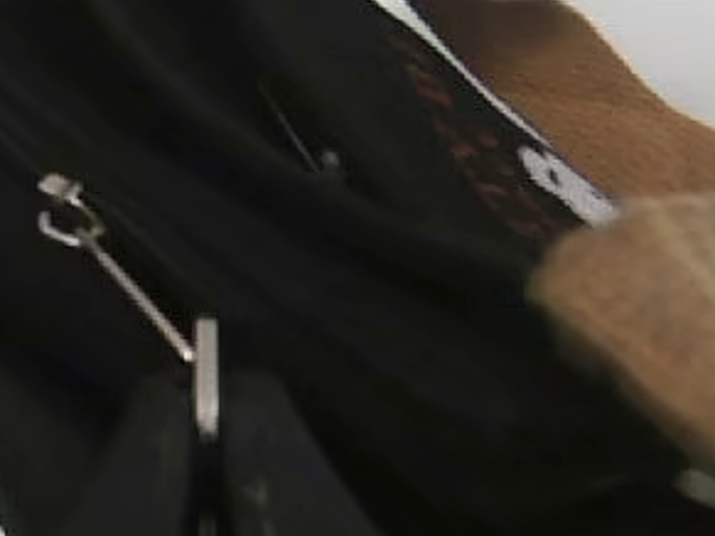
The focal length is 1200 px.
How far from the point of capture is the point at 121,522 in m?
0.089

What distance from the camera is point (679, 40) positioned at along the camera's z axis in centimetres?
31.9

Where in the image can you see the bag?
(514, 173)

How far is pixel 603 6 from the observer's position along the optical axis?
33.0 cm

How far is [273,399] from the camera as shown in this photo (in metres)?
0.113

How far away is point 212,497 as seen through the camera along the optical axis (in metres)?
0.109

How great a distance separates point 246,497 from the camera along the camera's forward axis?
0.309ft

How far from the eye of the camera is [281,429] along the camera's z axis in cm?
10.6

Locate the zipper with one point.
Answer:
(124, 274)

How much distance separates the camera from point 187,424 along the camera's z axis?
10.5 cm
